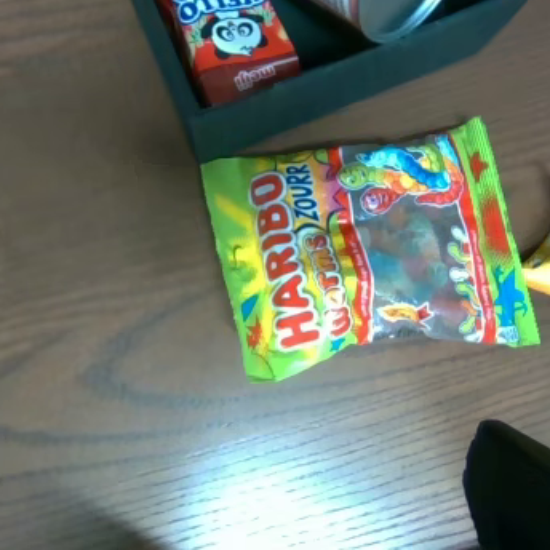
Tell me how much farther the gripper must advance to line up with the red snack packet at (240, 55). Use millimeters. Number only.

242

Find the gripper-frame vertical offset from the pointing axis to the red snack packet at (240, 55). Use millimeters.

up by 49

